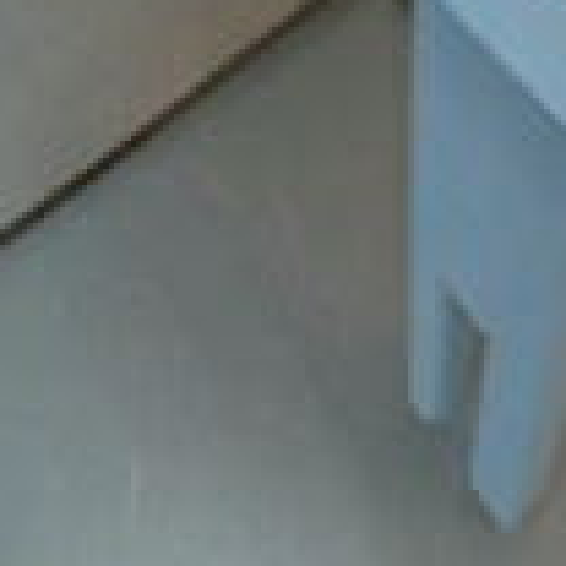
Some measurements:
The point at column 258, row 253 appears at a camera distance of 0.320 m.
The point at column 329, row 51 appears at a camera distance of 0.354 m.
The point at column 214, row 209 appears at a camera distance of 0.329 m.
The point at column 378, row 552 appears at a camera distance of 0.274 m.
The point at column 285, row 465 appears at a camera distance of 0.288 m.
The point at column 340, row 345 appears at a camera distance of 0.302 m.
